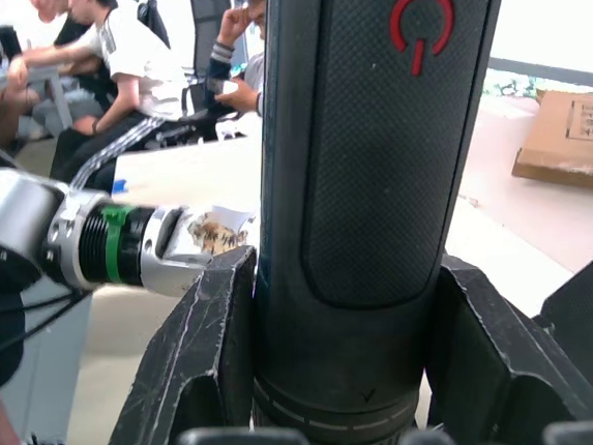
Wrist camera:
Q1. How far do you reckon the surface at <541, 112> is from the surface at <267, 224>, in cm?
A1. The straight-line distance between the surface at <541, 112> and the surface at <267, 224> is 68.4 cm.

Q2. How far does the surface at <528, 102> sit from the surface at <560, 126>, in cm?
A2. The estimated distance from the surface at <528, 102> to the surface at <560, 126> is 29.7 cm.

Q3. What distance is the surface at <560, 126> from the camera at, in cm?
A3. The distance from the camera to the surface at <560, 126> is 54.8 cm.

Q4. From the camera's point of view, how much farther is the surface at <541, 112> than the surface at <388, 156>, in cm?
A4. Subtracting the depth of the surface at <388, 156> from that of the surface at <541, 112> gives 55.0 cm.

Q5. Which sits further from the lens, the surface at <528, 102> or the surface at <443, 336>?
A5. Comparing how far the surface at <443, 336> and the surface at <528, 102> are from the camera, the farther is the surface at <528, 102>.

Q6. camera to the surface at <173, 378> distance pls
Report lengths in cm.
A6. The depth at the surface at <173, 378> is 5.9 cm.

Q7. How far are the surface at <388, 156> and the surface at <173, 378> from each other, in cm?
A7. Measured point to point, the surface at <388, 156> and the surface at <173, 378> are 4.5 cm apart.

